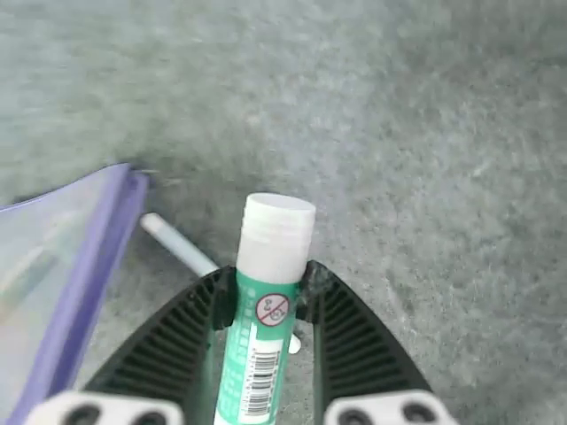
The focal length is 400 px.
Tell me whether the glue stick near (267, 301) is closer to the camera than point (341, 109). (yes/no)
Yes.
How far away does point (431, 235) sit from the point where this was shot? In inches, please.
10.1 in.
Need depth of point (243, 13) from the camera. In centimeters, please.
26.4 cm.
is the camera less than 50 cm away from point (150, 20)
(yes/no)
Yes.
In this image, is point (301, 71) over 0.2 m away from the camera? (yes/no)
Yes.
